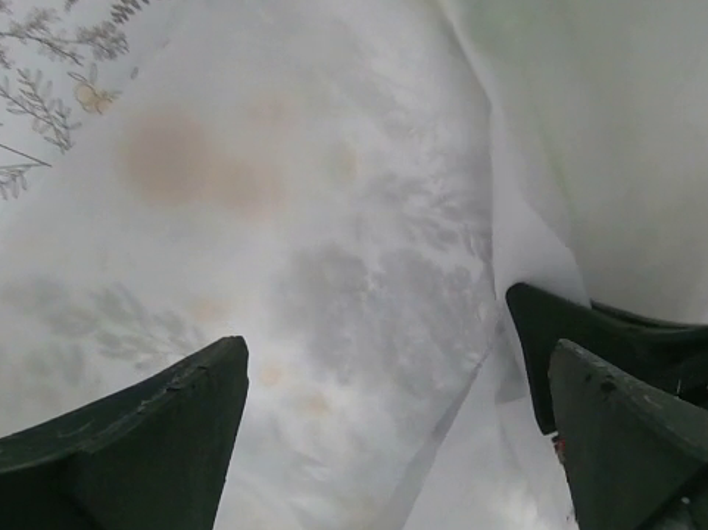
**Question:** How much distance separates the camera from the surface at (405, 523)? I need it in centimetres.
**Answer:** around 32.0 centimetres

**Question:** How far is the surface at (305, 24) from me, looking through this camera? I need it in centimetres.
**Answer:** around 29.6 centimetres

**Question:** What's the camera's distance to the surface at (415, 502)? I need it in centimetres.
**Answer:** around 32.0 centimetres

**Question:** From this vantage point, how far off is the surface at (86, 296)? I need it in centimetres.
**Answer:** around 29.6 centimetres

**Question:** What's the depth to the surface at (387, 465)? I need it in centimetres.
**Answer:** around 31.7 centimetres

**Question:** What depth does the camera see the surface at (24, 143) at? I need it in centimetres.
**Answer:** around 29.0 centimetres

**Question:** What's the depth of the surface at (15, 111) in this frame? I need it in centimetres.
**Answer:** around 28.8 centimetres

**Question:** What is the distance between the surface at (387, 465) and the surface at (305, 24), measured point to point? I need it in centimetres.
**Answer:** around 23.9 centimetres

